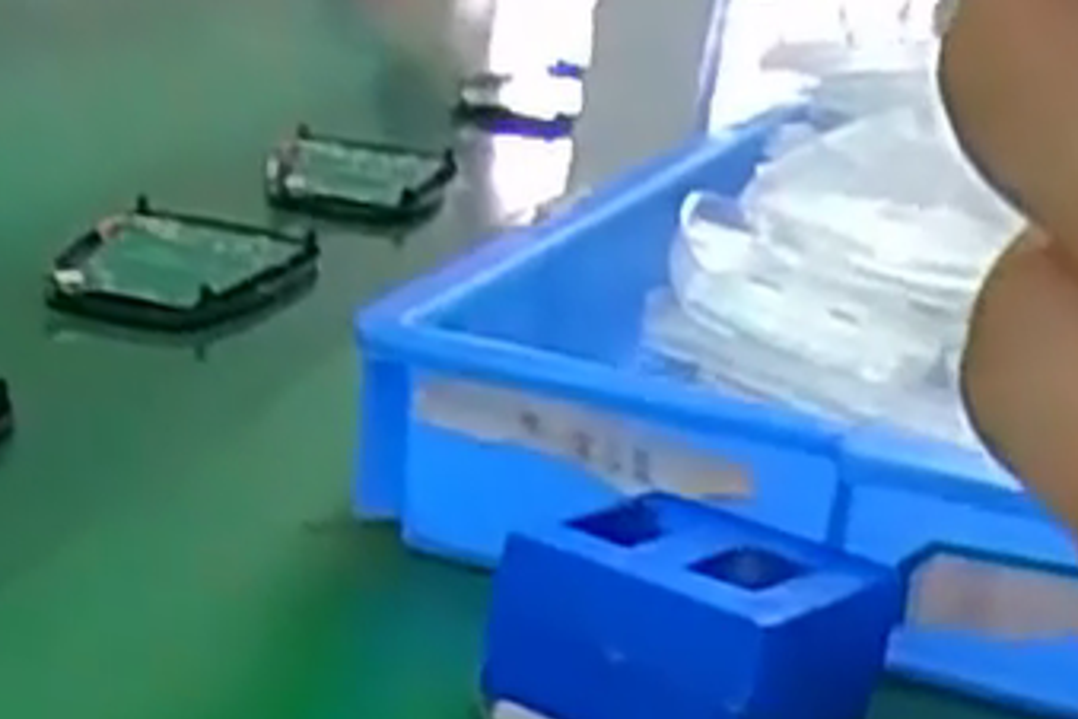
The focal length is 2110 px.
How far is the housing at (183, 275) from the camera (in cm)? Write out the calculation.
Opposite edges: (64, 248), (297, 297)
True span ≈ 6.7 cm
Span in the image = sqrt((297 - 64)^2 + (297 - 248)^2) = 238 px
Depth = focal length * true span / span in the image = 2110 * 6.7 / 238 = 59.4 cm
